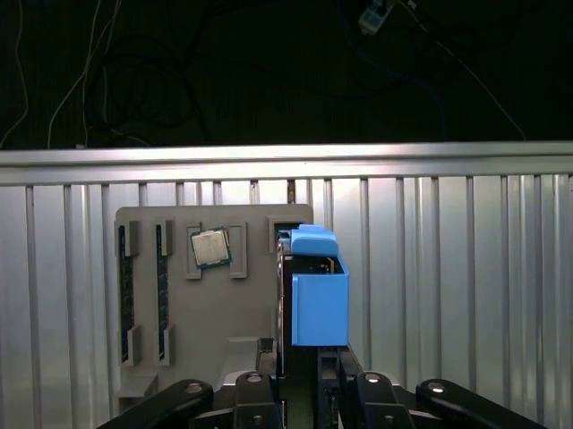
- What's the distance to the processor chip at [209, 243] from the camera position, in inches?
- 14.2 inches
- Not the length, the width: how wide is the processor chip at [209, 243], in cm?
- 3.5 centimeters
